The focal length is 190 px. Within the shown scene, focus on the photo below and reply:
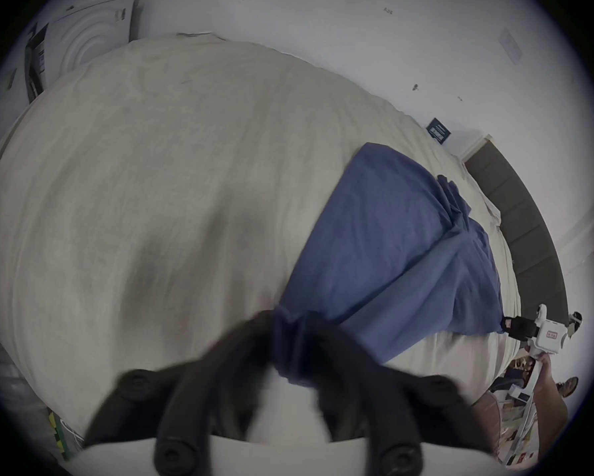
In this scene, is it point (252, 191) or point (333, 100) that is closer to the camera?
point (252, 191)

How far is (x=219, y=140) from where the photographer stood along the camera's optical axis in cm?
16.8

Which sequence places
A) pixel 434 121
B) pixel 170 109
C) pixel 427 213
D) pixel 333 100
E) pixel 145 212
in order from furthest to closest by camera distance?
pixel 434 121
pixel 333 100
pixel 427 213
pixel 170 109
pixel 145 212

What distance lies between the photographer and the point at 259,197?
15.6 centimetres

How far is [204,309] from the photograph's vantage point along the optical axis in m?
0.11

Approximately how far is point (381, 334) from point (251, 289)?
109 millimetres

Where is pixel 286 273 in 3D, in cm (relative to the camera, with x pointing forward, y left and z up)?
(13.7, 0.8, -2.6)

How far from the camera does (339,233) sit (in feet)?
0.56

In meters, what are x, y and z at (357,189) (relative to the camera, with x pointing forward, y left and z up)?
(0.205, -0.069, 0.055)

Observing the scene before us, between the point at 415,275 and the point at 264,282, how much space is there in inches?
5.80

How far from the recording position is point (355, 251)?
16.7 cm

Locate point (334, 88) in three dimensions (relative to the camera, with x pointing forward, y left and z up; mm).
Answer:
(427, -114, 434)

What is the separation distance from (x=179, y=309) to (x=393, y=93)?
3.817ft

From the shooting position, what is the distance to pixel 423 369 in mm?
145

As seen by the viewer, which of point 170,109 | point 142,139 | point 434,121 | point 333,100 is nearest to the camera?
point 142,139

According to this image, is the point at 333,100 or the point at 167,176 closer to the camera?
the point at 167,176

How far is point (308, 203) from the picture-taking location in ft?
0.57

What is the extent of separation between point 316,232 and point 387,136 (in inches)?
14.12

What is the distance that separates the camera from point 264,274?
131 millimetres

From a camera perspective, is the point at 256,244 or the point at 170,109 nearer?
the point at 256,244

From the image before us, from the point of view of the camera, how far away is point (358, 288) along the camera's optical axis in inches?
5.98

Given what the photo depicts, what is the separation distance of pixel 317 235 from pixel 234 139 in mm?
133

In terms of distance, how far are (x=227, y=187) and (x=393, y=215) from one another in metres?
0.19
